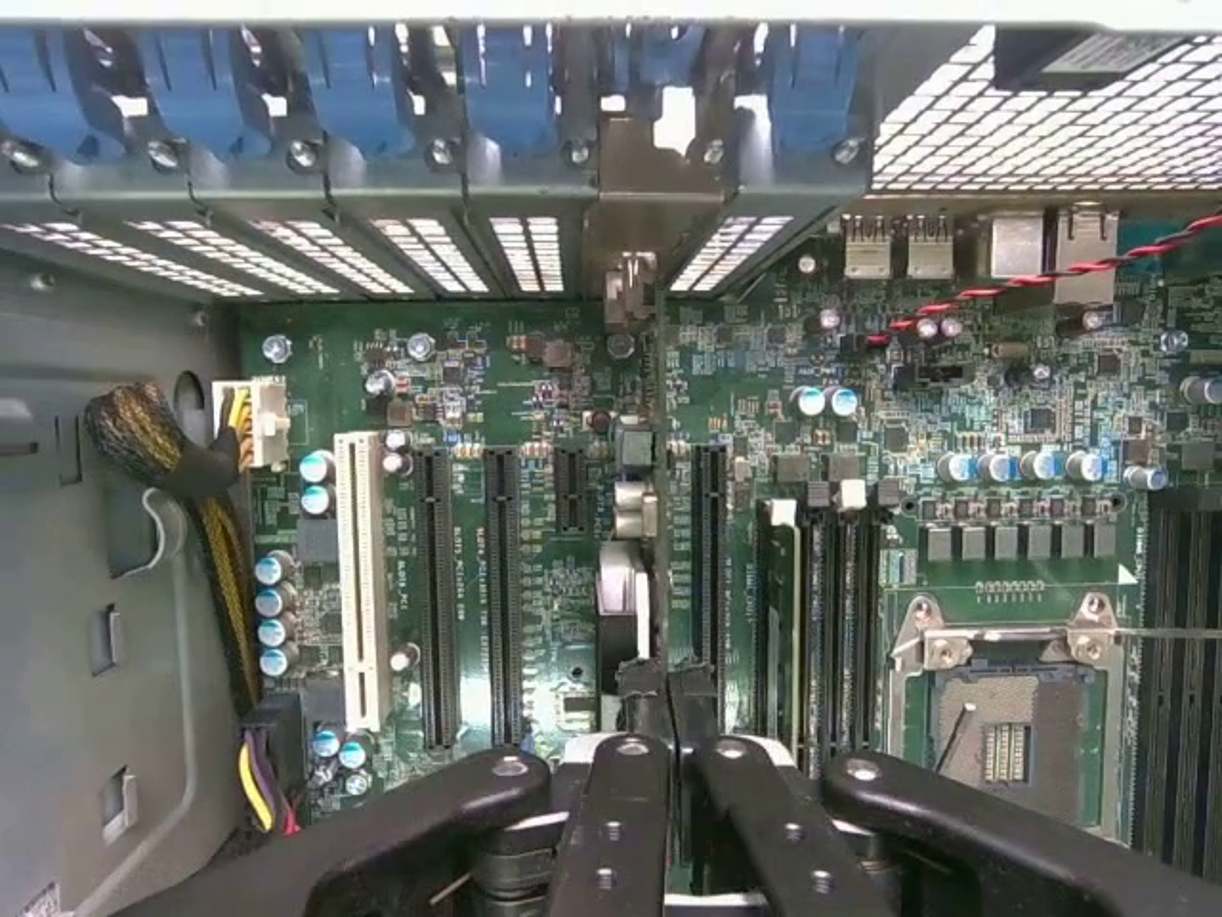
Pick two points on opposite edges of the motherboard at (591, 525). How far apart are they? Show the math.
Actual size ≈ 27.5 cm
Edge pixels: (254, 515), (1149, 542)
Size in pixels = √((1149 - 254)² + (542 - 515)²) = 895 px
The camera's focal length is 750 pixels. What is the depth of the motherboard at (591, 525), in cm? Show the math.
Depth = focal length · actual size / size in pixels = 750 · 27.5 / 895 = 23.0 cm
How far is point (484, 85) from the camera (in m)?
0.095
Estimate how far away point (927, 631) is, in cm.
22.9
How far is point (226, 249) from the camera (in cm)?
14.7
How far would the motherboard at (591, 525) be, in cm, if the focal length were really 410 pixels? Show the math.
Depth = focal length · actual size / size in pixels = 410 · 27.5 / 895 = 12.6 cm
